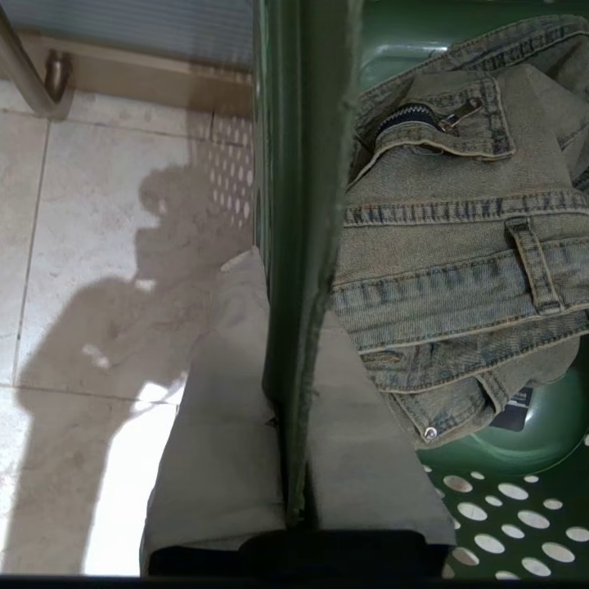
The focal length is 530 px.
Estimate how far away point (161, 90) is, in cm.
66.0
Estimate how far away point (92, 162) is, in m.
0.69
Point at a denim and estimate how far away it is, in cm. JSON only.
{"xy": [485, 234], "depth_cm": 29.2}
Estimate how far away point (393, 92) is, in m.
0.36
